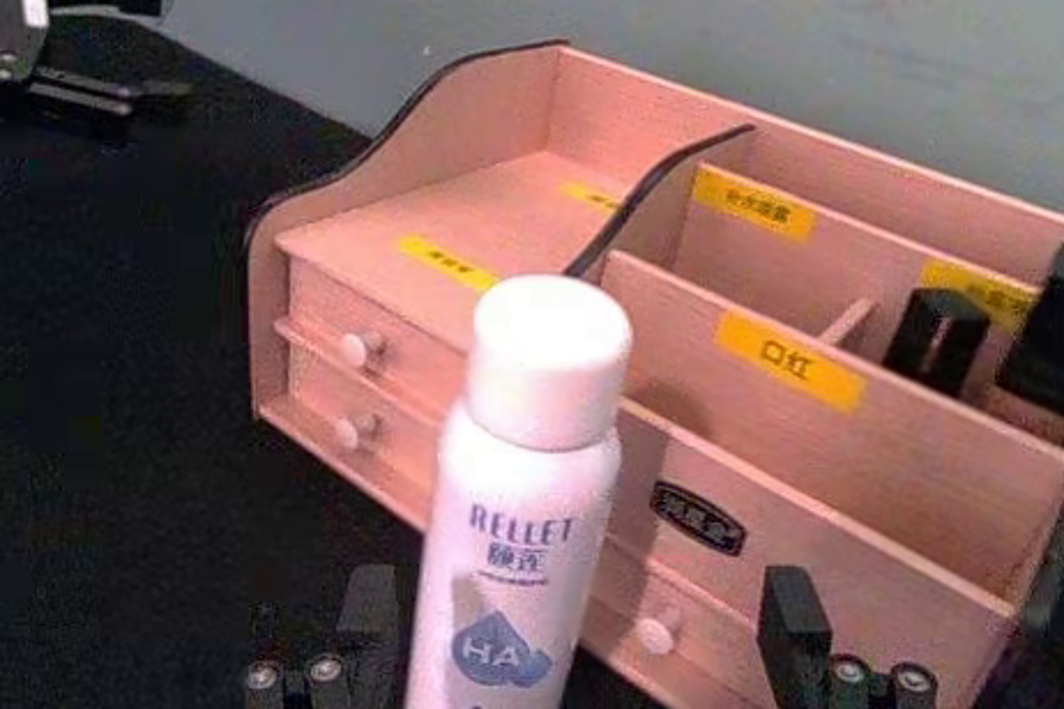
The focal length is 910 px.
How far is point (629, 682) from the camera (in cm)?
29.0
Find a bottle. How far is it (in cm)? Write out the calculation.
Pixel: (530, 445)
Edges: (431, 515), (598, 551)
Apparent size = √((598 − 431)² + (551 − 515)²) = 171 px
Actual size ≈ 4.0 cm
Distance from the camera = focal length × actual size / apparent size = 910 × 4.0 / 171 = 21.3 cm
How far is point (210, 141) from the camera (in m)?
0.627
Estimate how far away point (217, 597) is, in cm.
29.5
